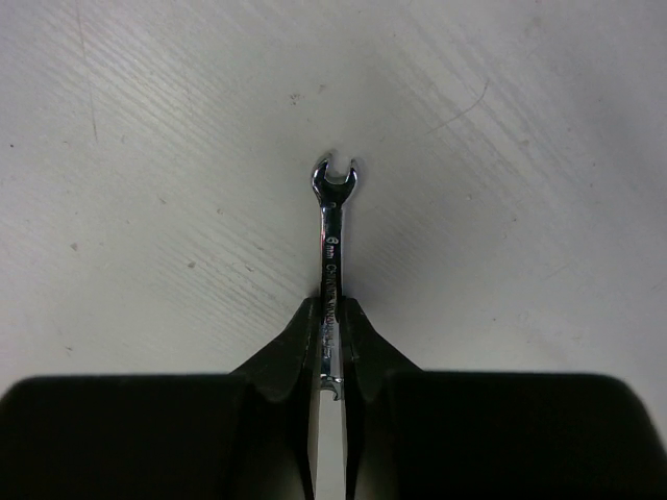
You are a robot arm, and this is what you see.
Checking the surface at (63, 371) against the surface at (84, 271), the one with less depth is the surface at (84, 271).
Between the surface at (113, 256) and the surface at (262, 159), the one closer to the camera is the surface at (262, 159).
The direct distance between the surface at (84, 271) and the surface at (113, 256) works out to 1.4 cm.
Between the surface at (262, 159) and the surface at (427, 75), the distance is 5.0 cm.
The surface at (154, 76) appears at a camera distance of 10.6 cm.
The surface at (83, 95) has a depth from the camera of 10.9 cm.
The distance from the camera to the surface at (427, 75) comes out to 10.4 cm.
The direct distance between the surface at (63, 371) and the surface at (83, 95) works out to 12.4 cm.
